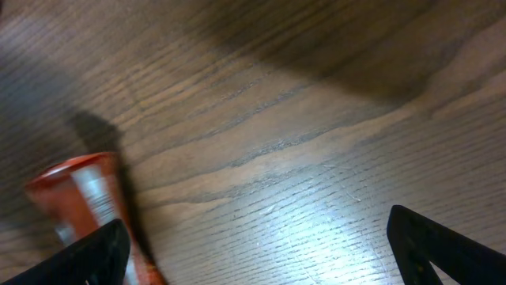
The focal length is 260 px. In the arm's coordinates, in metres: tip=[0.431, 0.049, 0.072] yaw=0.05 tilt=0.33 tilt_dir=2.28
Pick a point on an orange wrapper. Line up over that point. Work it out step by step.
Orange wrapper: pixel (74, 191)
Spot straight below the gripper: (275, 173)
Error right in the image ~ -0.126 m
Error up in the image ~ -0.010 m
Image right, in the arm's axes = (cos(yaw), sin(yaw)) = (cos(0.05), sin(0.05)) = (0.999, 0.050)
Image up, in the arm's axes = (-sin(yaw), cos(yaw)) = (-0.050, 0.999)
Move = error right * image right + error up * image up = -0.126 * (0.999, 0.050) + (-0.010) * (-0.050, 0.999) = (-0.125, -0.016) m
New position = tip + move = (0.431, 0.049) + (-0.125, -0.016) = (0.306, 0.033) m
Distance to move = sqrt((-0.125)**2 + (-0.016)**2) = 0.126 m
Already lined up (within 0.02 m)? 0.126 >= 0.02, so no
